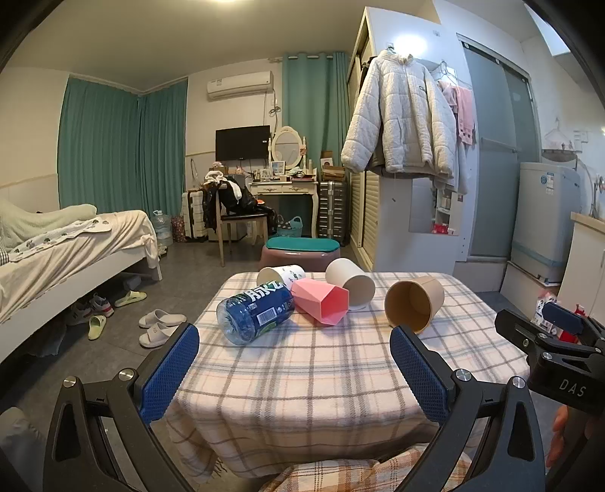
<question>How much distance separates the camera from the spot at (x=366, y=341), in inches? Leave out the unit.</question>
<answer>12.8</answer>
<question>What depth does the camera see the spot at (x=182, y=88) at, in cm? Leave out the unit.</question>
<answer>251.4</answer>
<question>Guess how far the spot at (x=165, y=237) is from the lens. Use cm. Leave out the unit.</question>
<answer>260.6</answer>
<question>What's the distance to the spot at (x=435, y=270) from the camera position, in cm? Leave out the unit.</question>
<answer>136.8</answer>
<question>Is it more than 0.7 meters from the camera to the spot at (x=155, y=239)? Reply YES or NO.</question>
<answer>YES</answer>
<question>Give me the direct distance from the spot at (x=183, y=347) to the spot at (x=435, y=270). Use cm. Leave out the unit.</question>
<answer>163.1</answer>
